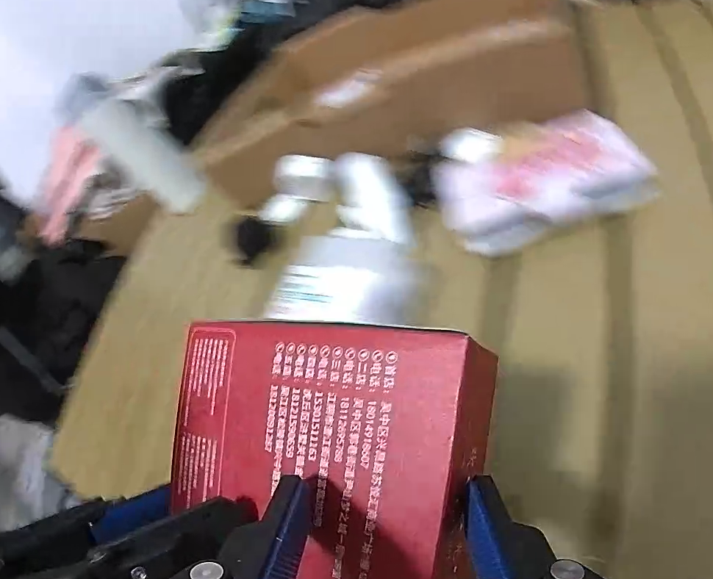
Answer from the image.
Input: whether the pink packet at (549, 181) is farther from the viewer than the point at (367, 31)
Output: no
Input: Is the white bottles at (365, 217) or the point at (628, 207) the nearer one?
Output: The point at (628, 207) is closest.
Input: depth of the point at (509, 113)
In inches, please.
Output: Roughly 9.5 inches from the viewpoint.
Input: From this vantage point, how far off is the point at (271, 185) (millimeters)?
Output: 379 millimeters.
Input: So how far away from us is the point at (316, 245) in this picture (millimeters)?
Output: Depth: 238 millimeters.
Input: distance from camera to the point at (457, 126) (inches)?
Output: Its depth is about 10.7 inches.
